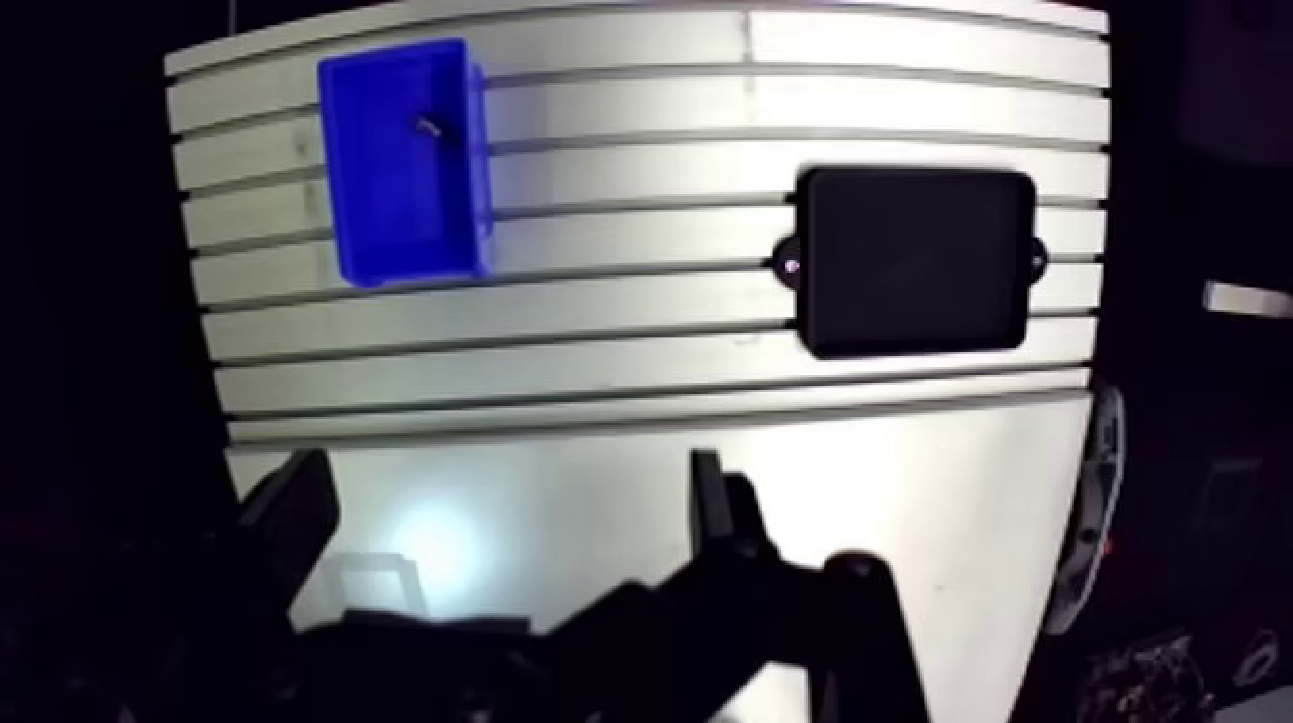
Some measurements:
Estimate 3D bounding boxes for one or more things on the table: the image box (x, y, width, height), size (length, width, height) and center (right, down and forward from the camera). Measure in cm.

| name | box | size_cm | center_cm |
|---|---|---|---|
| blue plastic bin | [317, 38, 176, 249] | [17.1, 11.2, 7.6] | [-16.2, -14.2, 48.7] |

